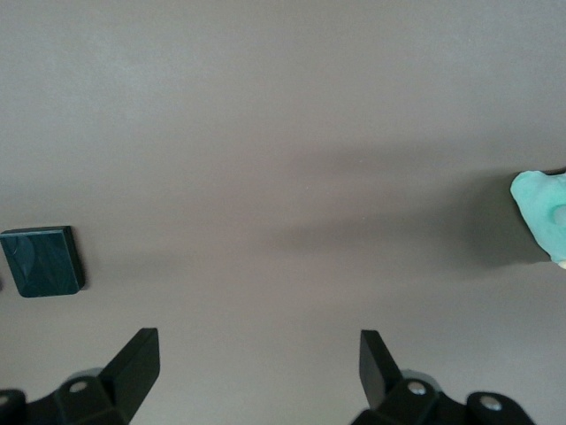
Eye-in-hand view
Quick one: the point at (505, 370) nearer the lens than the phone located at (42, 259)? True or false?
false

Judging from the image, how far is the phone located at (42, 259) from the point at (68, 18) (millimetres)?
about 266 millimetres

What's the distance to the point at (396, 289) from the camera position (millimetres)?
about 452 millimetres

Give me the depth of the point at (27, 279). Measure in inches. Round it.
about 16 inches

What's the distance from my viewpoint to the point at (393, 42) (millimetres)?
about 358 millimetres

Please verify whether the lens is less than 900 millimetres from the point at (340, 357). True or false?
true

